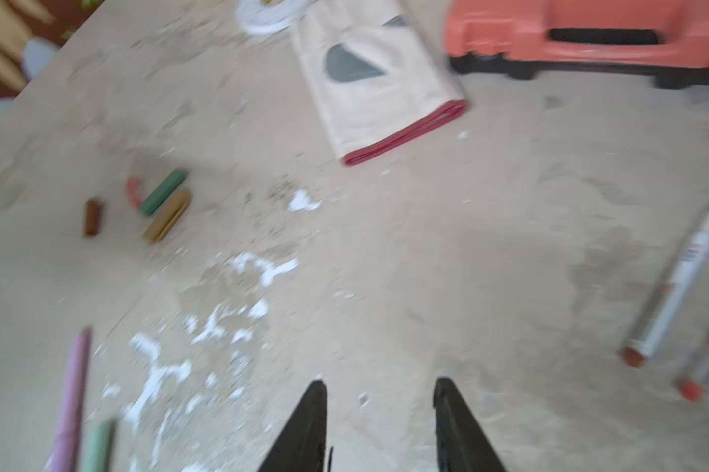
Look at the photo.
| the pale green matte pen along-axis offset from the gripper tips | 0.077 metres. |
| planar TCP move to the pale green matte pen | Left 0.211 metres, down 0.179 metres. |
